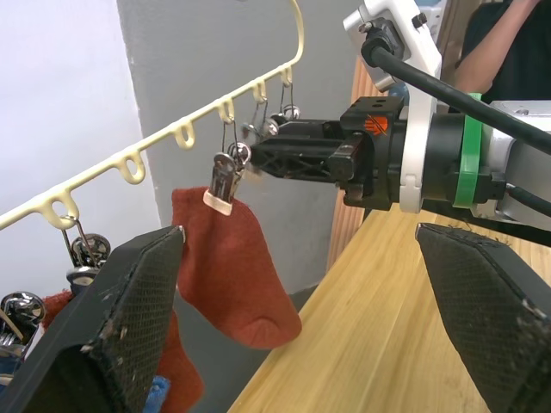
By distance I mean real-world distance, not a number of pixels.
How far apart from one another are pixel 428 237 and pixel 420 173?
2.93 inches

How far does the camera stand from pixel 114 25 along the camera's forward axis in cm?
77.7

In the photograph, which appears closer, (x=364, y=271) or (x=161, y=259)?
(x=161, y=259)

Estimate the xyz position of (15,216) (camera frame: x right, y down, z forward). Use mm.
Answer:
(-94, 1, 124)

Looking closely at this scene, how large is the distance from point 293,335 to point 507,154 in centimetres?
24.9

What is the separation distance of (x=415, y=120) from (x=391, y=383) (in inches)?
10.49

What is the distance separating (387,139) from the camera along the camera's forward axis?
0.563 ft

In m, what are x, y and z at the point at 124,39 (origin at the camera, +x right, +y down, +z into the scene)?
(-0.351, -0.409, 0.801)

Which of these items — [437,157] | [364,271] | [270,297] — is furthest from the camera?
[364,271]

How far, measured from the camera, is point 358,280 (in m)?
0.435

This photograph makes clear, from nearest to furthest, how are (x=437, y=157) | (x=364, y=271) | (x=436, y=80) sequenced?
(x=436, y=80) → (x=437, y=157) → (x=364, y=271)

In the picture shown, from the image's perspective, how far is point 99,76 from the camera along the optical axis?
786 mm

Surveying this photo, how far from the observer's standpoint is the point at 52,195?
0.126 metres

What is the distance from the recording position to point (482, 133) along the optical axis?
156mm

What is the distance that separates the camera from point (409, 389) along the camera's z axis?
321 millimetres

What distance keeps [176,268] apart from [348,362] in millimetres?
299

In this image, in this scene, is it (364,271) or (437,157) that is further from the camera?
(364,271)

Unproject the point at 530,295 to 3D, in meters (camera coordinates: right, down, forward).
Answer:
(0.047, 0.015, 0.062)

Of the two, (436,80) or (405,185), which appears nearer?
(436,80)

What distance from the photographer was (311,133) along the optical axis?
20.2 cm

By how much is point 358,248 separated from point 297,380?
217 mm

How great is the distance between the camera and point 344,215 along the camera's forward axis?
52.9 centimetres
